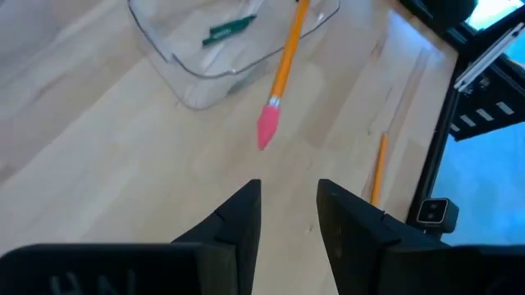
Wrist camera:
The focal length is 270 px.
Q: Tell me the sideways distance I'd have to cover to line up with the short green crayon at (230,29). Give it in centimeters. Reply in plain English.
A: To be in line with the short green crayon at (230,29), the fingertips should slide 7 cm left.
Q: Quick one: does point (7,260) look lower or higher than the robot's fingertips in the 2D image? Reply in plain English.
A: In the 2D image, point (7,260) appears lower than the robot's fingertips.
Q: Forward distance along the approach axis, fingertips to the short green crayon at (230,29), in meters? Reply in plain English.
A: Projected onto the approach axis, the distance from the fingertips to the short green crayon at (230,29) comes to 0.36 m.
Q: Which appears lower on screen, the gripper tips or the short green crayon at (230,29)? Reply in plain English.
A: In the image, the gripper tips appear lower than the short green crayon at (230,29).
